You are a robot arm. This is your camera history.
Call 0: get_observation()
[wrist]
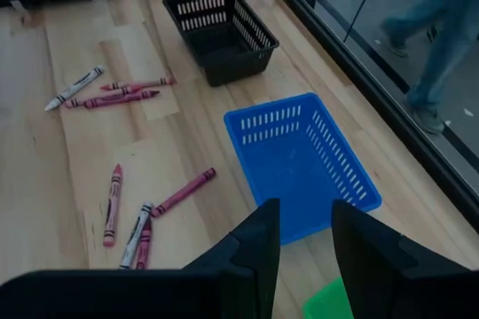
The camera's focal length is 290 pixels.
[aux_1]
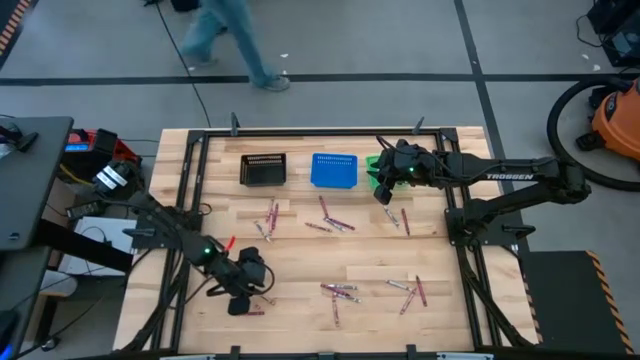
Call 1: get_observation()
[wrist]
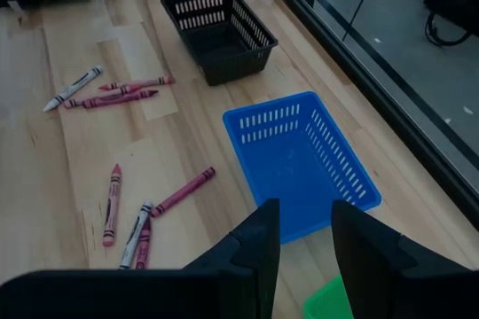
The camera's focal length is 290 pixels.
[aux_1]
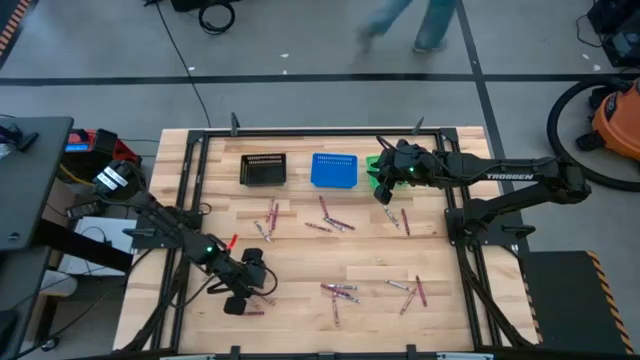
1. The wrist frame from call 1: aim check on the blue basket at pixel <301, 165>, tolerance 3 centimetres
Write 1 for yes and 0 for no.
0
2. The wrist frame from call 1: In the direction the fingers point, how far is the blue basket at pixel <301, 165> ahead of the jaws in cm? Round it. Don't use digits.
Twenty-three centimetres.
